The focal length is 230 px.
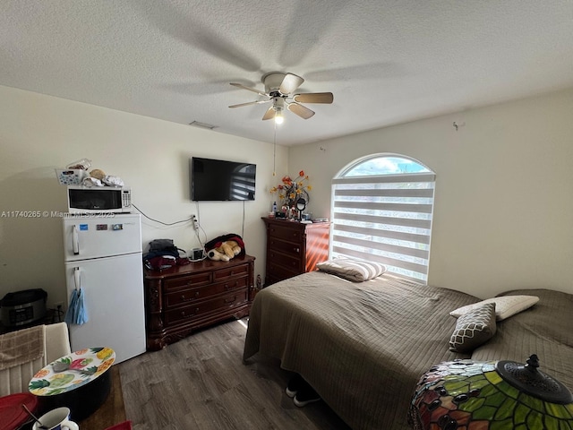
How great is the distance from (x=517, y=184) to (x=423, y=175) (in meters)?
0.75

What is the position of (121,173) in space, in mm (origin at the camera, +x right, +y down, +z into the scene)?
(-1829, -461, 2527)

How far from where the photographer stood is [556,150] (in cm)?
178

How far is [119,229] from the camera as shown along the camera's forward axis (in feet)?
6.74

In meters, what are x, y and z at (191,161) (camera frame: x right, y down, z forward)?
(-1.25, -0.70, 3.00)

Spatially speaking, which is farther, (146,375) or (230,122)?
(230,122)

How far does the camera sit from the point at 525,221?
192cm

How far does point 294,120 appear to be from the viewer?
2.61 meters

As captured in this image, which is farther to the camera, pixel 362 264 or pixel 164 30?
pixel 362 264

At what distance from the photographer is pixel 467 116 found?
7.12 ft

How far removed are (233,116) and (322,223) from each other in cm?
180

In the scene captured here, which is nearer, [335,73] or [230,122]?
[335,73]

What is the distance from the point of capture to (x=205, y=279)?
264 cm

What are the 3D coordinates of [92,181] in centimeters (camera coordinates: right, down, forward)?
(-168, -29, 197)

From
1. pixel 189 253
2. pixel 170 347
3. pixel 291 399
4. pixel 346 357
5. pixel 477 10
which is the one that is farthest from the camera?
pixel 189 253

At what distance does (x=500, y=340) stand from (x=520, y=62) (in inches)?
66.8

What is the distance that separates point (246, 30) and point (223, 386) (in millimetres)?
2550

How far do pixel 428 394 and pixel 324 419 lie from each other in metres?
1.63

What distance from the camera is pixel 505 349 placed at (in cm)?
123

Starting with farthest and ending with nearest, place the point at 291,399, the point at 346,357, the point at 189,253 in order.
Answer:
the point at 189,253
the point at 291,399
the point at 346,357

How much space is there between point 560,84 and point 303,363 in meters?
2.80

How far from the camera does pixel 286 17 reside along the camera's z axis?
3.78 feet

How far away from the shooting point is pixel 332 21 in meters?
1.16
